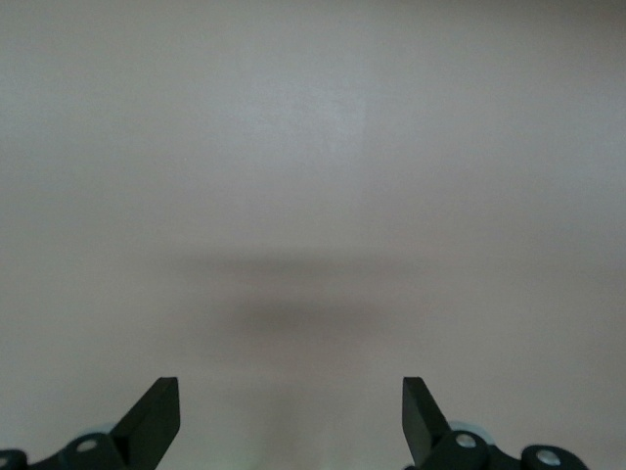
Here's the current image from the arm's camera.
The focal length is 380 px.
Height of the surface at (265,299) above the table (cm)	0
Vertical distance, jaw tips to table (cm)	44
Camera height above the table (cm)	59
